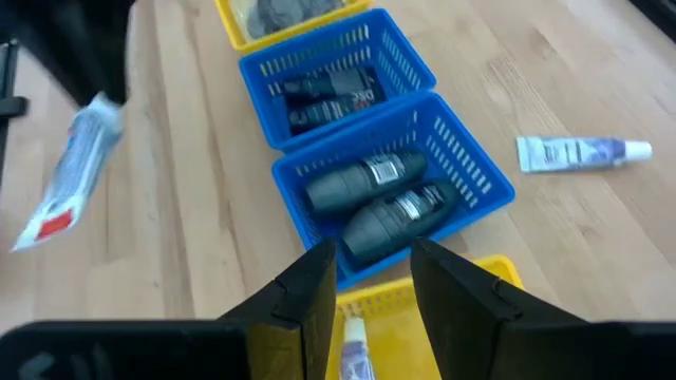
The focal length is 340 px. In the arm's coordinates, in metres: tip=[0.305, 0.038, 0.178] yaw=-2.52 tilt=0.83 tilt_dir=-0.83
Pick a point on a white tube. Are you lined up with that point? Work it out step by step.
White tube: pixel (354, 357)
Spot straight below the gripper: (384, 318)
Offset right in the picture: about -0.021 m
Offset up in the picture: about -0.028 m
Picture right, in the arm's axes = (cos(yaw), sin(yaw)) = (cos(-2.52), sin(-2.52)) = (-0.813, -0.582)
Picture up, in the arm's axes = (-sin(yaw), cos(yaw)) = (0.582, -0.813)
Move = offset right * picture right + offset up * picture up = -0.021 * (-0.813, -0.582) + (-0.028) * (0.582, -0.813) = (0.001, 0.035) m
New position = tip + move = (0.305, 0.038) + (0.001, 0.035) = (0.306, 0.073) m
Distance to move = sqrt(0.001^2 + 0.035^2) = 0.035 m
Lined up (within 0.02 m)? 0.035 >= 0.02, so no
